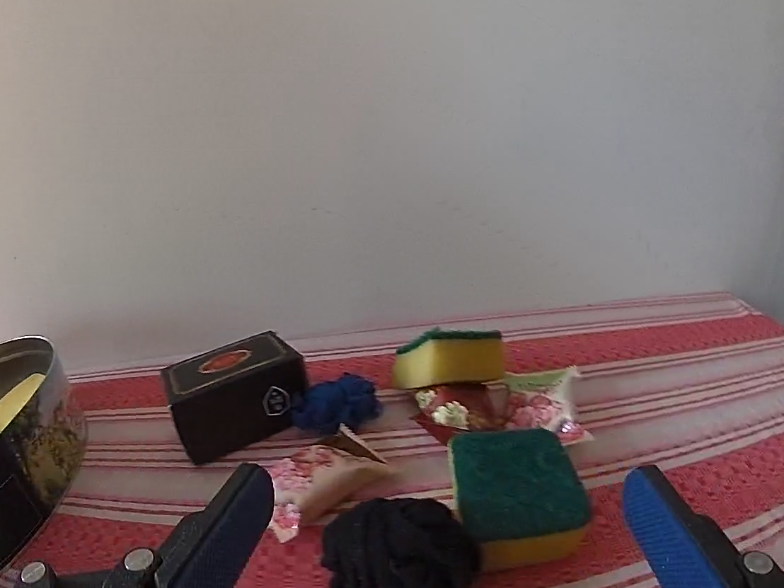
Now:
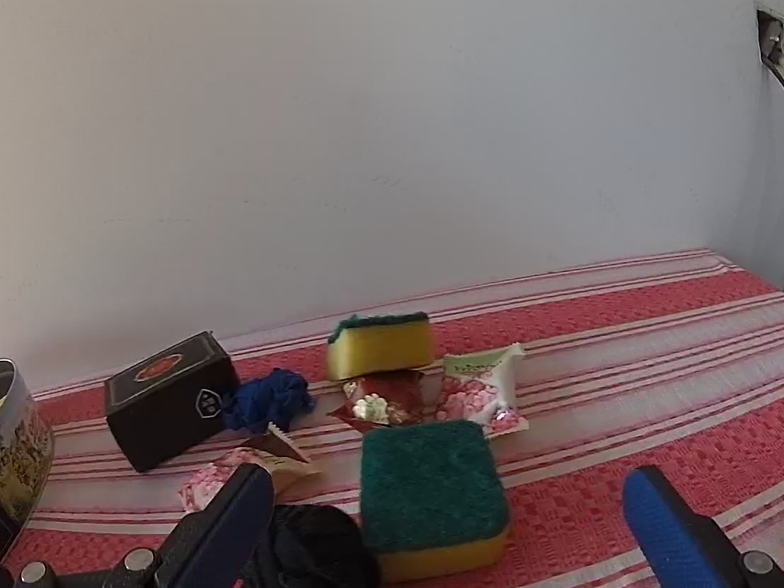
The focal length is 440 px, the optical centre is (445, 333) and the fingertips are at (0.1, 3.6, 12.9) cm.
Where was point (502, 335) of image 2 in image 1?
[552, 358]
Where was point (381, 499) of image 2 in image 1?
[480, 494]
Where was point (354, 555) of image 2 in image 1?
[464, 542]
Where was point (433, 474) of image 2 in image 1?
[524, 473]
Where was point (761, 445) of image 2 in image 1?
[783, 464]
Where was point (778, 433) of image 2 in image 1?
out of view
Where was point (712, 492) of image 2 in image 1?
[745, 500]
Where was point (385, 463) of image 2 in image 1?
[479, 462]
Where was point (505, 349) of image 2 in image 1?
[562, 371]
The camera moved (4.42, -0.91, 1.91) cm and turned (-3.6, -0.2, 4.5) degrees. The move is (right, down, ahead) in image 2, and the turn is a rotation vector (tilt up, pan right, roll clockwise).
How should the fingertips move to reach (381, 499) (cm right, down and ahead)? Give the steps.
In image 1: (480, 494)
Lens distortion: small
Corrected for the turn = (480, 494) rotated by (3.6, 0.2, -4.5) degrees = (492, 460)
Parallax in x = 492 - 381 = 111 px
Pixels from centre = 492 - 445 = 47 px
Depth = (focal length · move right - pixels from centre · move ahead) / parallax = (440 · 4.42 - 47 · 1.91) / 111 = (1944.8 - 89.77) / 111 = 1855.03 / 111 = 16.7 cm
Right of the camera ≈ -2.6 cm
Down from the camera ≈ 6.7 cm
Offset = (right, down, depth) - fingertips = (-2.6, 6.7, 16.7) - (0.1, 3.6, 12.9) = (-2.7, 3.1, 3.8) cm
Would the fingertips close on that exact spot? no
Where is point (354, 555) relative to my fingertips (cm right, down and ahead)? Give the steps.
In image 1: (464, 542)
Lens distortion: too large to triangulate
Estimated depth ≈ 13.7 cm
Right of the camera ≈ -3.2 cm
Down from the camera ≈ 7.7 cm
Offset = (right, down, depth) - fingertips = (-3.2, 7.7, 13.7) - (0.1, 3.6, 12.9) = (-3.3, 4.1, 0.8) cm
Would the fingertips close on that exact spot? no
